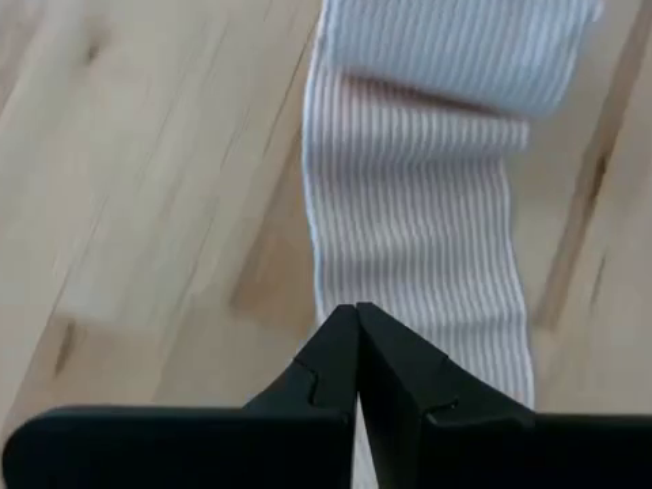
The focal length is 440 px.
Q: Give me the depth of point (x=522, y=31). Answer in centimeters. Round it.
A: ~14 centimeters
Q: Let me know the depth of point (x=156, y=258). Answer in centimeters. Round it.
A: ~15 centimeters
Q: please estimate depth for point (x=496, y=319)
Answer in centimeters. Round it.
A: ~16 centimeters
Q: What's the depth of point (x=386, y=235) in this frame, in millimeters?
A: ~158 millimeters
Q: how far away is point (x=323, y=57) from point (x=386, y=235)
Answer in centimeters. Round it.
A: ~7 centimeters
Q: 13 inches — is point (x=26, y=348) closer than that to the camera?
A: Yes
